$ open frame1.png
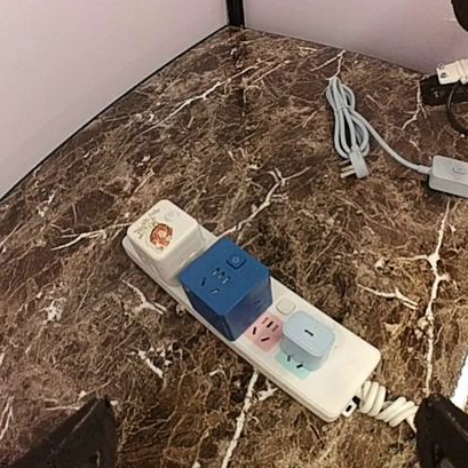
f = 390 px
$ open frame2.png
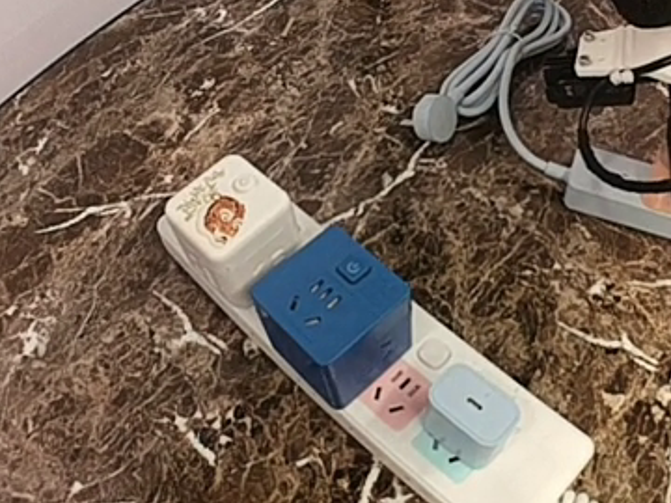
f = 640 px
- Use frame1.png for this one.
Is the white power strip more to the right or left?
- Right.
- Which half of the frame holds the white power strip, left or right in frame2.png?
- Right.
